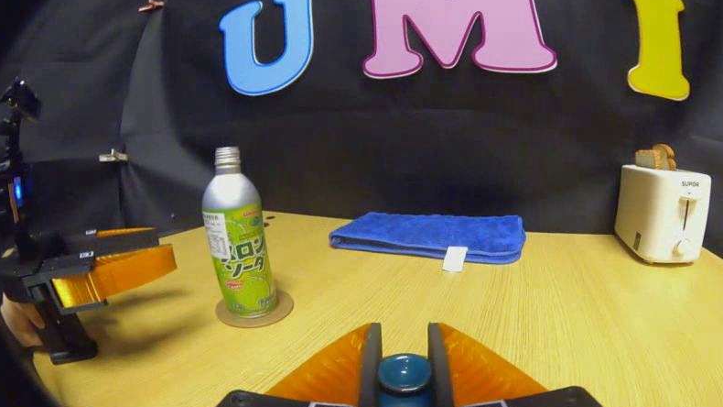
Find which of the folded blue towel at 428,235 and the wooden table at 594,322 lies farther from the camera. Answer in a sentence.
My answer is the folded blue towel.
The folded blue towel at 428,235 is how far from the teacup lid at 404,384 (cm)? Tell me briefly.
Roughly 48.6 cm in a straight line.
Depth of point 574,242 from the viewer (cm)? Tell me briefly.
48.4 cm.
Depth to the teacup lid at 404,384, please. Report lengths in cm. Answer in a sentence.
I'd estimate 9.1 cm.
